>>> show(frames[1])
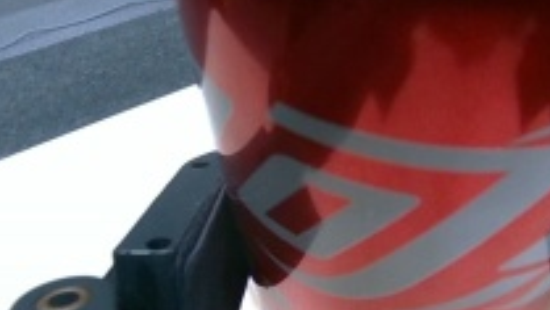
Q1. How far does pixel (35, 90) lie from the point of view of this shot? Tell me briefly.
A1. Estimated at 144 cm.

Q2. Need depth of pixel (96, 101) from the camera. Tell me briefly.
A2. Close to 139 cm.

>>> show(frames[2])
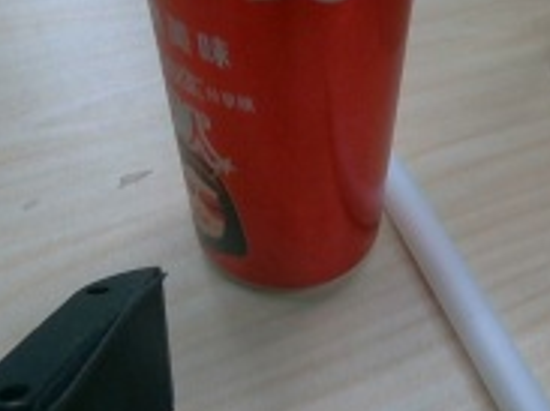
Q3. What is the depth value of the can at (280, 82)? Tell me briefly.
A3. Its depth is about 13 cm.

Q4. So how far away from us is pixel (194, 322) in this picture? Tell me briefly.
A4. Maybe 19 cm.

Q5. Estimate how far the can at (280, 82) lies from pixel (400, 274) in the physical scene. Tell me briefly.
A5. It's about 9 cm.

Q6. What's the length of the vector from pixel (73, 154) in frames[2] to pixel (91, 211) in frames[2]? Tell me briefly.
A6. Looks like 3 cm.

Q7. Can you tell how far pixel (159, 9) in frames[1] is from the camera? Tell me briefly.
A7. Pixel (159, 9) in frames[1] sits about 163 cm away.

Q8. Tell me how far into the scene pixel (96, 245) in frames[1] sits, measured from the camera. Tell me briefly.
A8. Around 34 cm.

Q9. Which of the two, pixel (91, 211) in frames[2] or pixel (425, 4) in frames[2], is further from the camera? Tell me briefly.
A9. Pixel (425, 4) in frames[2] is farther.

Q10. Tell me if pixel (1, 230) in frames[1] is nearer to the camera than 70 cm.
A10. Yep.

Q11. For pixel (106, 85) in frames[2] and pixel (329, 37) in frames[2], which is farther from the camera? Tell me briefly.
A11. pixel (106, 85) in frames[2]

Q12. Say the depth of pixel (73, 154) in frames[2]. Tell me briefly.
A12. I'd say 23 cm.

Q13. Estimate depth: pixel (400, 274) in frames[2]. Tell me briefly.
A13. That's 19 cm.

